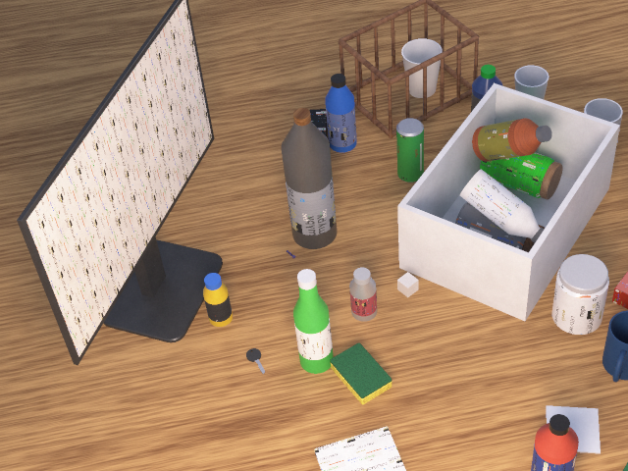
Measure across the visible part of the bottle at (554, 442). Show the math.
Real span ~ 6.4 cm
Opposite edges: (534, 440), (577, 446)
Apparent span = sqrt((577 - 534)**2 + (446 - 440)**2) = 43 px
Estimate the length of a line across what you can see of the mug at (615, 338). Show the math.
Real span ~ 11.3 cm
Opposite edges: (615, 315), (615, 381)
Apparent span = 381 - 315 = 66 px
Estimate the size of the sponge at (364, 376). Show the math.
Real span ~ 10.1 cm
Opposite edges: (343, 352), (379, 394)
Apparent span = sqrt((379 - 343)**2 + (394 - 352)**2) = 55 px
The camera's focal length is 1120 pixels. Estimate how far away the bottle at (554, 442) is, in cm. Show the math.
Distance = focal length * real span / apparent span = 1120 * 6.4 / 43 = 166.7 cm
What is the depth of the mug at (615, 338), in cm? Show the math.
Distance = focal length * real span / apparent span = 1120 * 11.3 / 66 = 191.8 cm
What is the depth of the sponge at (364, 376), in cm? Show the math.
Distance = focal length * real span / apparent span = 1120 * 10.1 / 55 = 205.7 cm
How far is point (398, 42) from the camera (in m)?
2.574
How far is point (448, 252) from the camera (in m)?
2.001
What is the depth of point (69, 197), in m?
1.700
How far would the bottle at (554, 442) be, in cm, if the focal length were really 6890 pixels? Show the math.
Distance = focal length * real span / apparent span = 6890 * 6.4 / 43 = 1025.5 cm
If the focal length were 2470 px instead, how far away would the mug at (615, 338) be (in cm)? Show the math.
Distance = focal length * real span / apparent span = 2470 * 11.3 / 66 = 422.9 cm
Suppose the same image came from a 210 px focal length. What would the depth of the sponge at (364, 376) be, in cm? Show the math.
Distance = focal length * real span / apparent span = 210 * 10.1 / 55 = 38.6 cm
